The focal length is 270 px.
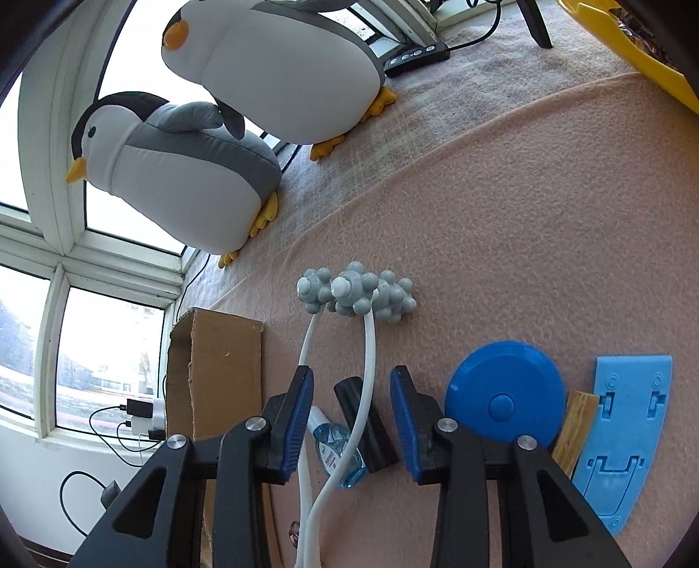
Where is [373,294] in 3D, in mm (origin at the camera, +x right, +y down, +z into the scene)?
(9, -4, 111)

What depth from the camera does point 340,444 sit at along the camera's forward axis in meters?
0.129

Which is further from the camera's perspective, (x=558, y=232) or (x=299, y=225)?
(x=299, y=225)

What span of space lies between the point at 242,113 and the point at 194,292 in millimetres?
393

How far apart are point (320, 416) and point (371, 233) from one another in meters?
0.117

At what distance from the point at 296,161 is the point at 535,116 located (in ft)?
0.826

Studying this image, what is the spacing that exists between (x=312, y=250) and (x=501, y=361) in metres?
0.159

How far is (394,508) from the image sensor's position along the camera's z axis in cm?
11.2

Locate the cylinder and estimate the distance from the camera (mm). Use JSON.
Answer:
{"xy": [371, 431], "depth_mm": 121}

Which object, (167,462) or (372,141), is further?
(372,141)

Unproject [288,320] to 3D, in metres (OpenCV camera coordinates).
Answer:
(-0.049, 0.013, 0.210)

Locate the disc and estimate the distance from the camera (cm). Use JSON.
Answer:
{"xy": [504, 397], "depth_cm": 8.2}

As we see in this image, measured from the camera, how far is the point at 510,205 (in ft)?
0.346

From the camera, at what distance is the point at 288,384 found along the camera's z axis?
194 millimetres

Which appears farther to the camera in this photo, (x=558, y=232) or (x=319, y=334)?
(x=319, y=334)

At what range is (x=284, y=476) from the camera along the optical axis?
6.3 centimetres

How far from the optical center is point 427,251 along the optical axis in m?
0.135

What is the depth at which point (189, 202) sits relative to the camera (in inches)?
9.47

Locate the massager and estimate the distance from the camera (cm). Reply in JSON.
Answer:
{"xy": [369, 349], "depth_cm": 11.3}

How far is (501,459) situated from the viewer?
6.2 centimetres
